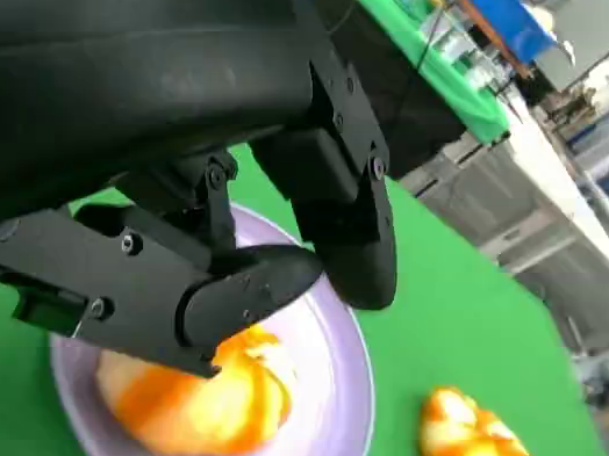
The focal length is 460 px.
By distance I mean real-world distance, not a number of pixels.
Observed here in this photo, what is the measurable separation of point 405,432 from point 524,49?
987 millimetres

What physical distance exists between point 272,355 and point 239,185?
0.192m

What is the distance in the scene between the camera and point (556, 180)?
1.421 meters

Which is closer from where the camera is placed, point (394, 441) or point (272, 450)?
point (272, 450)

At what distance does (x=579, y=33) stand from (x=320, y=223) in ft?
4.887

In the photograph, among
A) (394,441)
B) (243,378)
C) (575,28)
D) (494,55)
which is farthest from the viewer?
(575,28)

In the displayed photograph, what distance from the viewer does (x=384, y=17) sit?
89.6 cm

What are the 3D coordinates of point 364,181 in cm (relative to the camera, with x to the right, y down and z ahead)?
(1.8, -1.4, 13.5)

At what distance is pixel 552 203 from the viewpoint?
1244mm

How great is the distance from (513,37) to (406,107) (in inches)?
11.26

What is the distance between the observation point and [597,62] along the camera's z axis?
1.191m

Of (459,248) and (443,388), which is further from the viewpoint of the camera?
(459,248)

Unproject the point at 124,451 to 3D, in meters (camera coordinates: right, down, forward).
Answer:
(-0.078, 0.098, 0.198)

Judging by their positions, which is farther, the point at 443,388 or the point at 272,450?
the point at 443,388

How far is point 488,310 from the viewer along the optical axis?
0.575m

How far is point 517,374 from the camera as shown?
1.714 feet

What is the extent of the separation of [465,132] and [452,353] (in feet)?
2.414

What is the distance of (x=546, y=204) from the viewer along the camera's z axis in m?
1.257

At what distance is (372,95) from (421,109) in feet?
0.382

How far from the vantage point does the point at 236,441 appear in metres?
0.195

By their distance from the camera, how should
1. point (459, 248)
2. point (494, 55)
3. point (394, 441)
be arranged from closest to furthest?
point (394, 441) < point (459, 248) < point (494, 55)

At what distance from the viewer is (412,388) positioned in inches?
14.86

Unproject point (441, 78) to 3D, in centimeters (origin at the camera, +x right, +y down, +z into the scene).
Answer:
(29.2, -32.2, 97.2)
